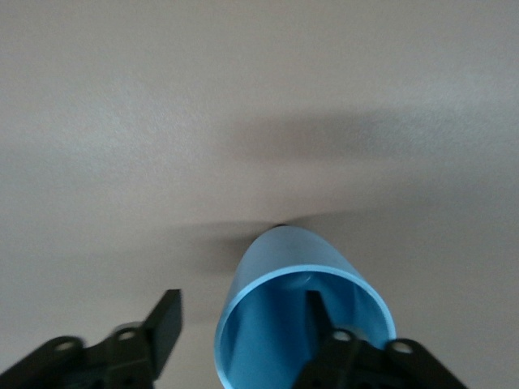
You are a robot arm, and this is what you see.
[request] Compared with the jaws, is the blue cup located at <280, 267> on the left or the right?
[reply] right
